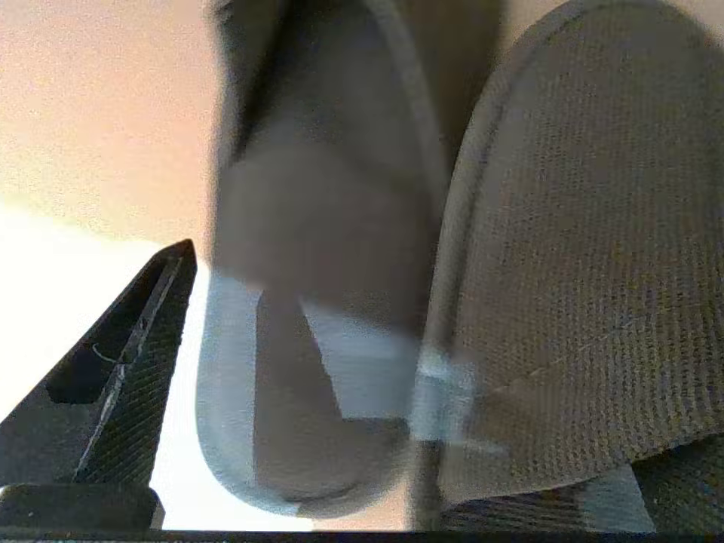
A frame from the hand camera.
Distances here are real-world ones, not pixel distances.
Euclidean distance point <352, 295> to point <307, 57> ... 2.9 in
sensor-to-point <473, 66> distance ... 5.8 in
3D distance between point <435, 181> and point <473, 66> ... 1.7 in
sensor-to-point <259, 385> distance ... 4.9 in
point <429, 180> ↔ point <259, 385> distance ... 2.8 in
